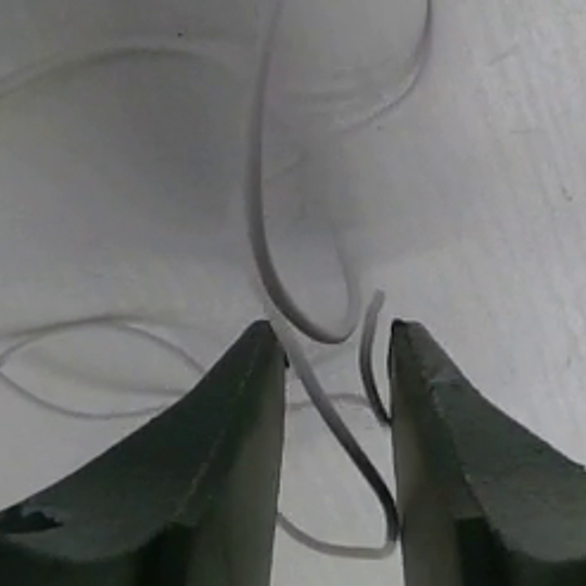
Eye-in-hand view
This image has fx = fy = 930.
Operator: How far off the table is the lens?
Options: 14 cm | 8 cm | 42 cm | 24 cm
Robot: 14 cm
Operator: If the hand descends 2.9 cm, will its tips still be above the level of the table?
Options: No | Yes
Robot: No
